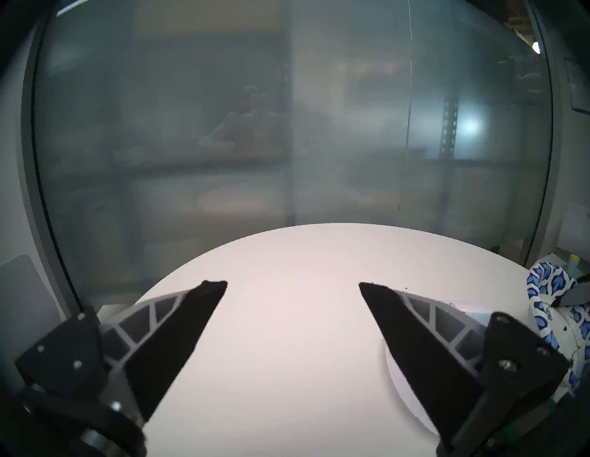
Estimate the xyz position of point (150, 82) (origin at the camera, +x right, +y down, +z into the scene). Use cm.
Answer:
(-43.9, -44.3, 59.8)

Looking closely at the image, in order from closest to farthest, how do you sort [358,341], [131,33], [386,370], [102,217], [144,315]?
[144,315]
[386,370]
[358,341]
[131,33]
[102,217]

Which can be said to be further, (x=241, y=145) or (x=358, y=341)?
(x=241, y=145)

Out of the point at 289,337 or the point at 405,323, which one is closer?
the point at 405,323

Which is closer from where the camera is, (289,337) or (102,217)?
(289,337)

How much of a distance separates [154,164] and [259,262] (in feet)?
1.628

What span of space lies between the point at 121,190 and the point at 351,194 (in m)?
0.828

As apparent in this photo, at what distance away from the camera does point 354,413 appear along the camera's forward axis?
220 mm

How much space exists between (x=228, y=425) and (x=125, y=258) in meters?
0.798

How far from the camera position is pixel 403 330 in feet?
0.247

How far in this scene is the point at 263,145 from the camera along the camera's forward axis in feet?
2.435

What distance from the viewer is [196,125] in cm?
67.6

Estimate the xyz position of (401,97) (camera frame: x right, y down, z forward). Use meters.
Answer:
(0.404, -0.486, 0.775)

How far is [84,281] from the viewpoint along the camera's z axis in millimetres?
757

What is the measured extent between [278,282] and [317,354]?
0.601 ft

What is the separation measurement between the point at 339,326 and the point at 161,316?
12.82 inches

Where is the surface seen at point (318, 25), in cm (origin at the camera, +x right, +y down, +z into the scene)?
(8.1, -65.9, 63.8)

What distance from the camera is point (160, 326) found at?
66mm

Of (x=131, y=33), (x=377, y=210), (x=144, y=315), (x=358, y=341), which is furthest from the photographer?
(x=377, y=210)

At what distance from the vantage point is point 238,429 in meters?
0.203

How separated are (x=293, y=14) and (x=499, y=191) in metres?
1.303

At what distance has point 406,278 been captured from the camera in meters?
0.464

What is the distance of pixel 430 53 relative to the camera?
28.79 inches
